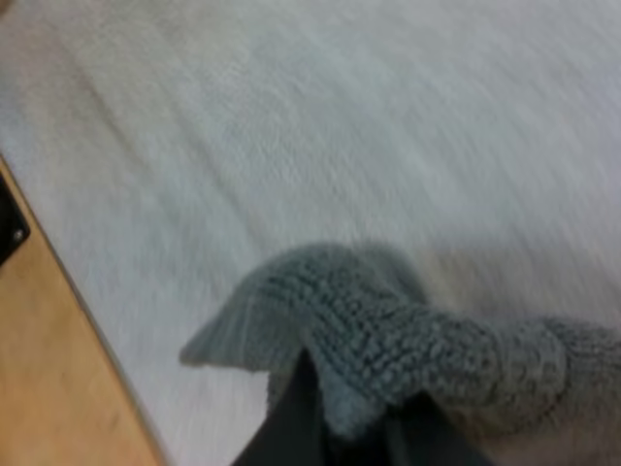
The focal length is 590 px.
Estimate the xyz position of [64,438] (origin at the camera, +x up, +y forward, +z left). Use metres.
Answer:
(-0.147, 0.448, 0.190)

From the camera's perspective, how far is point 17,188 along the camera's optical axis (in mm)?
501

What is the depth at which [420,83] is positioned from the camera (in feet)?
1.235

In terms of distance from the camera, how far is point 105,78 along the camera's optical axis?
1.561ft

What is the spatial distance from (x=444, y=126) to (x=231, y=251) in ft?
0.546

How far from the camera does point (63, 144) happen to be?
0.484m

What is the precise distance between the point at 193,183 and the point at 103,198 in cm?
8.2

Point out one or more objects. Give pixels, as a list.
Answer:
- towel [408,349]

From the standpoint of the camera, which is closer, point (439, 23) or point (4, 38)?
point (439, 23)

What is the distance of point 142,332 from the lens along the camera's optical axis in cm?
43.4

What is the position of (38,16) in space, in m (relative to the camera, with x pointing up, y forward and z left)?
(0.195, 0.512, 0.240)

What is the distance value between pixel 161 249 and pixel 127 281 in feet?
0.121

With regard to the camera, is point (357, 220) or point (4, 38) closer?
point (357, 220)

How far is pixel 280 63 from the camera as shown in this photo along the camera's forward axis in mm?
417

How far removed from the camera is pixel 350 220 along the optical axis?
0.383 metres

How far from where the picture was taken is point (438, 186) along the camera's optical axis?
1.195 ft

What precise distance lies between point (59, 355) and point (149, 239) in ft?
0.386
